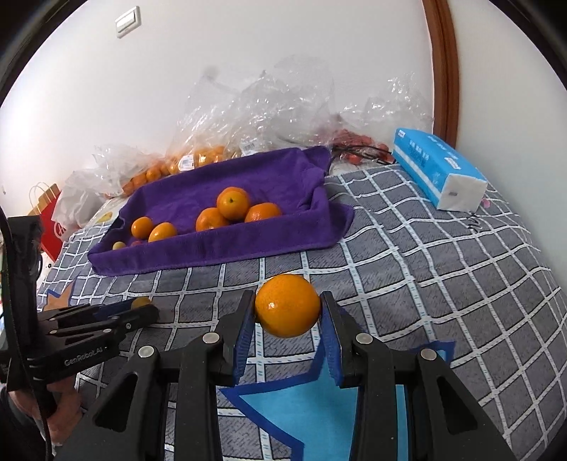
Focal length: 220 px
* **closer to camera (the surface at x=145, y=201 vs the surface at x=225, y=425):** The surface at x=225, y=425.
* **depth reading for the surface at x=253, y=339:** 154 mm.
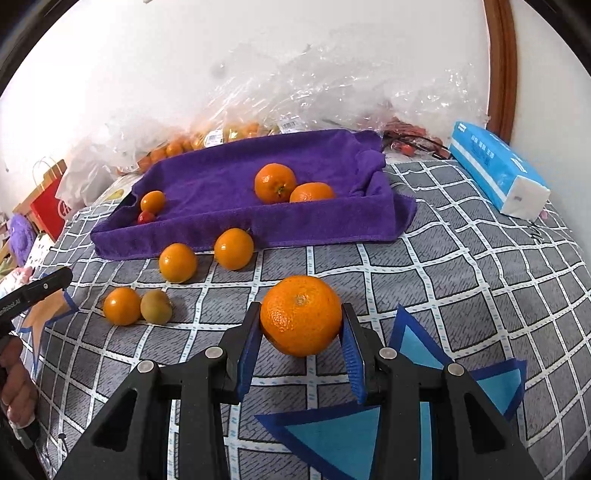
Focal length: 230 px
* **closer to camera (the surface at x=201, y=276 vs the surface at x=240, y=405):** The surface at x=240, y=405.
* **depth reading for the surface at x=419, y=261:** 163 mm.
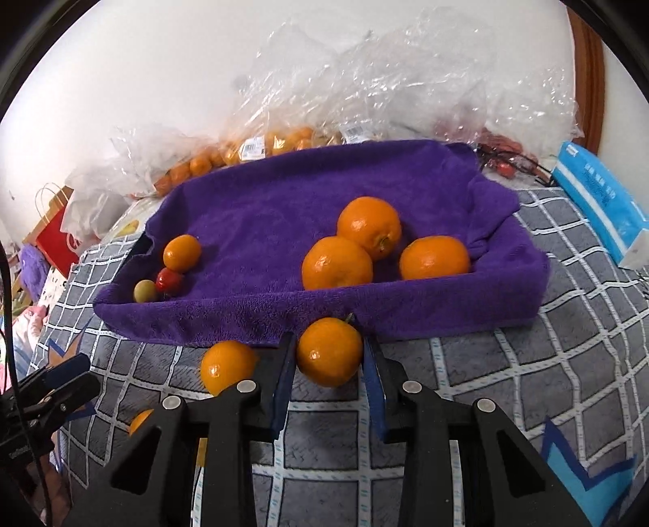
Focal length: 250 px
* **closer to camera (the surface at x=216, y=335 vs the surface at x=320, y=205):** The surface at x=216, y=335.
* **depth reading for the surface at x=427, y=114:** 242 mm.
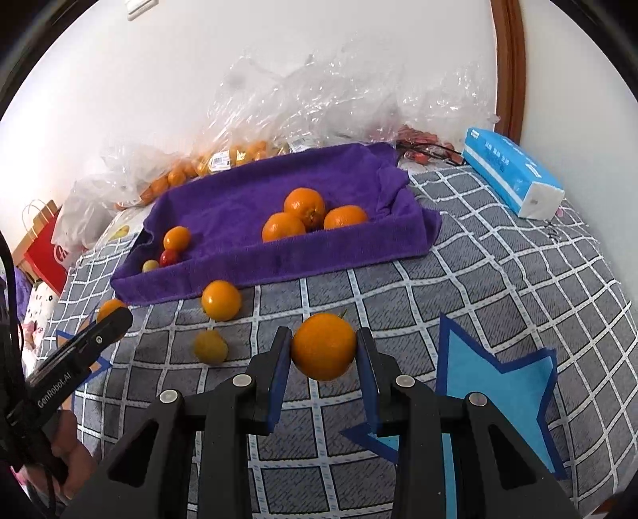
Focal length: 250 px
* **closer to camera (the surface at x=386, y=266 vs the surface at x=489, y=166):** The surface at x=386, y=266.
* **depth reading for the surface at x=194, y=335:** 187 mm.
